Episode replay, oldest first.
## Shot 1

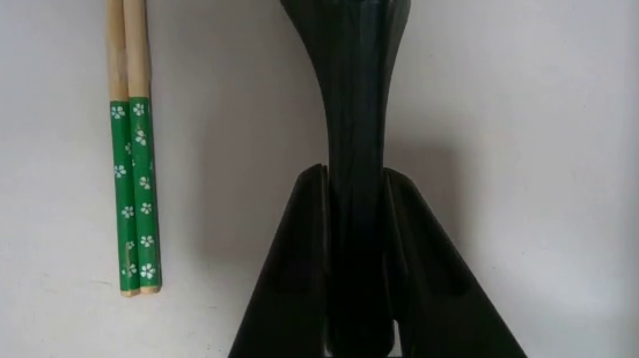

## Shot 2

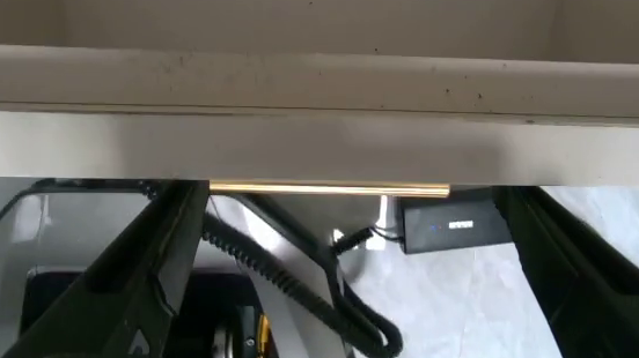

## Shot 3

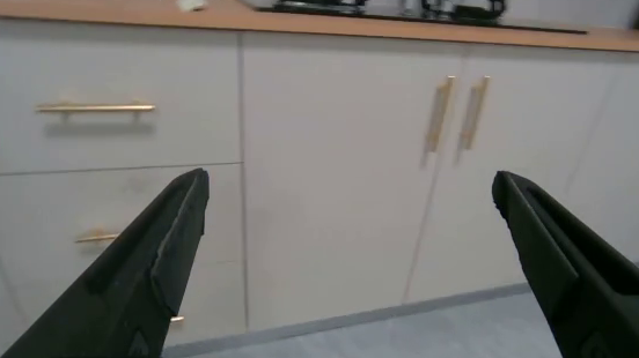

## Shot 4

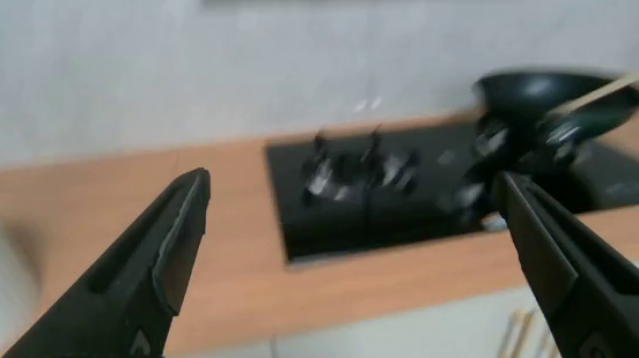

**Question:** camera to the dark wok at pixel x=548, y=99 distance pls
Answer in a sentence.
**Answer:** Looking through the camera, the dark wok at pixel x=548, y=99 is about 79.0 centimetres away.

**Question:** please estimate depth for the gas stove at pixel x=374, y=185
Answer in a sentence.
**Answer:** Along the camera's viewing axis, the gas stove at pixel x=374, y=185 is 68.2 centimetres out.

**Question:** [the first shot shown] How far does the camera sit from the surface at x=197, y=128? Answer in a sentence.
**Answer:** The surface at x=197, y=128 sits 15.2 centimetres from the camera.

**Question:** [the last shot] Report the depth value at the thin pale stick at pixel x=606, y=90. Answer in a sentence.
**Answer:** In camera coordinates, the thin pale stick at pixel x=606, y=90 has a depth of 67.7 centimetres.

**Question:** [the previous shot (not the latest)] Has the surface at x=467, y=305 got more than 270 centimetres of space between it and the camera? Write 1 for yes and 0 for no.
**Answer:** 0

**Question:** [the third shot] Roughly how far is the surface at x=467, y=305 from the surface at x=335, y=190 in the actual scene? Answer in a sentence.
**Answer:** Taking depth into account, the surface at x=467, y=305 and the surface at x=335, y=190 are 67.1 centimetres apart.

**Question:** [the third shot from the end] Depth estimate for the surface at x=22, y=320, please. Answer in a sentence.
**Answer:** The distance between the camera and the surface at x=22, y=320 comes out to 47.3 centimetres.

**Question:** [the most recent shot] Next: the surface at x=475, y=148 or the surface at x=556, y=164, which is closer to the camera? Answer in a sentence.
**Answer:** From the camera's viewpoint, the closer of the surface at x=475, y=148 and the surface at x=556, y=164 is the surface at x=556, y=164.

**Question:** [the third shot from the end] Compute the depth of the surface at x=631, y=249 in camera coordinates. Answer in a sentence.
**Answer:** From where the picture was taken, the surface at x=631, y=249 is about 70.7 centimetres away.

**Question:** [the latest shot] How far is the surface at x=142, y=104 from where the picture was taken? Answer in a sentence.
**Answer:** The depth of the surface at x=142, y=104 is 85.0 centimetres.

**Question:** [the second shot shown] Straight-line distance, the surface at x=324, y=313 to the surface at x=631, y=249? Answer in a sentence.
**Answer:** Measured in 3D, the distance from the surface at x=324, y=313 to the surface at x=631, y=249 is 64.7 centimetres.

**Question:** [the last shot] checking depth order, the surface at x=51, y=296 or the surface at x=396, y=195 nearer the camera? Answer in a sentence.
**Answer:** Checking the surface at x=51, y=296 against the surface at x=396, y=195, the one with less depth is the surface at x=51, y=296.

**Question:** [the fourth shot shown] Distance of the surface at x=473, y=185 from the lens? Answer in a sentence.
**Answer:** The distance from the camera to the surface at x=473, y=185 is 64.5 centimetres.

